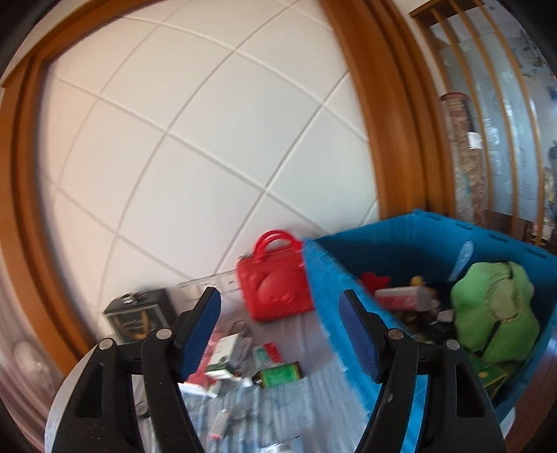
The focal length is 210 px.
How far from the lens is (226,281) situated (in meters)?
0.777

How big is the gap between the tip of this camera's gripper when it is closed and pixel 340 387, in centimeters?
44.3

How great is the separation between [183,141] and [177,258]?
0.420 meters

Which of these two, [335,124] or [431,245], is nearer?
[431,245]

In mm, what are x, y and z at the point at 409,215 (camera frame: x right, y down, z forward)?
(424, -64, 591)

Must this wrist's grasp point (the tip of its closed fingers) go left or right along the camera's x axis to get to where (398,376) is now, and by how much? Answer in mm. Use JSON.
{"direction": "right", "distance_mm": 39}

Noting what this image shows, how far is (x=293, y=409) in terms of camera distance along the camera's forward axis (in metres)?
0.362

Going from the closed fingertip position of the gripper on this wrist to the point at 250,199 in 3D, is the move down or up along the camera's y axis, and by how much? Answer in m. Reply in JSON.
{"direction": "up", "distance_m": 0.161}

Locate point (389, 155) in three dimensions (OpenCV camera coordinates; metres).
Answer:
(0.427, -0.304, 0.695)

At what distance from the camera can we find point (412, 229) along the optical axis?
59.2 centimetres

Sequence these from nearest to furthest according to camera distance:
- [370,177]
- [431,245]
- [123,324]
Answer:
[431,245] < [123,324] < [370,177]

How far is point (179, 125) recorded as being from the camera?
0.625m

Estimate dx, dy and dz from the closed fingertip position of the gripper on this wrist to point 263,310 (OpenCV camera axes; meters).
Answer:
(-0.043, 0.210, 0.542)

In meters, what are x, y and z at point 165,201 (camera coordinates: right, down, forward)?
(-0.391, -0.118, 0.674)

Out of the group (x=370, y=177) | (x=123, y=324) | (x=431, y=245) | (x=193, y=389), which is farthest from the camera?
(x=370, y=177)

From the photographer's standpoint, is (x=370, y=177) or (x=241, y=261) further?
(x=370, y=177)

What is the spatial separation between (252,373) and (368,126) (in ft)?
2.972

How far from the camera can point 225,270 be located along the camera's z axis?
77.6cm

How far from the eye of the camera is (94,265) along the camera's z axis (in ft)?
2.127

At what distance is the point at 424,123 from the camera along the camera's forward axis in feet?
2.127

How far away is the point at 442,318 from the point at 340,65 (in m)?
0.964

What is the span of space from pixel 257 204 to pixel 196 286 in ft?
1.274

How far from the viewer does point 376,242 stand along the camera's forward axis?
23.21 inches

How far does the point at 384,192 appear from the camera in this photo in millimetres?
727

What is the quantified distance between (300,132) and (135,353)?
796 mm

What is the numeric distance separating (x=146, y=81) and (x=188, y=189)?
495 millimetres
